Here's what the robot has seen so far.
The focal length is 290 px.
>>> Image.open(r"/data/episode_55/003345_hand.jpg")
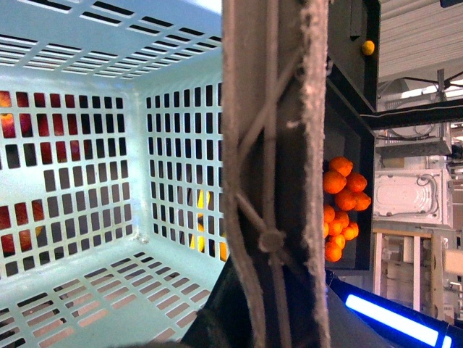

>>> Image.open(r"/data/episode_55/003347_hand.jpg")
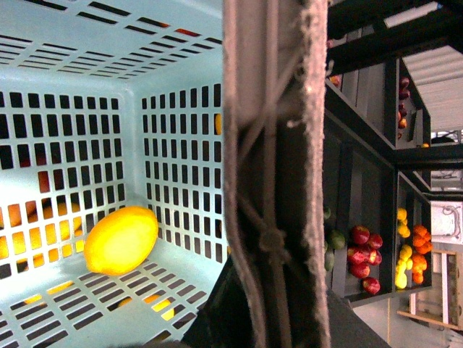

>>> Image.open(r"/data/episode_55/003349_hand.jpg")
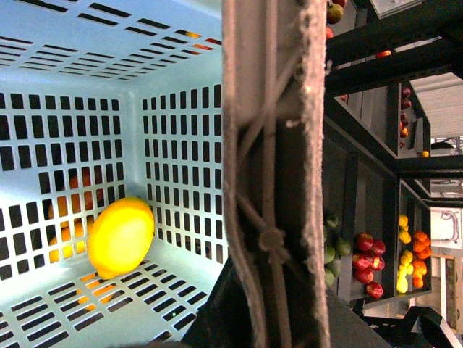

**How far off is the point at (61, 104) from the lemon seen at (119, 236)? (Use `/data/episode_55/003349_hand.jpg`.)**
It comes to 0.141 m.

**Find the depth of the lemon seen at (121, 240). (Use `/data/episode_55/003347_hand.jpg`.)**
Roughly 0.296 m from the viewpoint.

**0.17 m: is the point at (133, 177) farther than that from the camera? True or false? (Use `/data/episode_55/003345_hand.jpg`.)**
True.

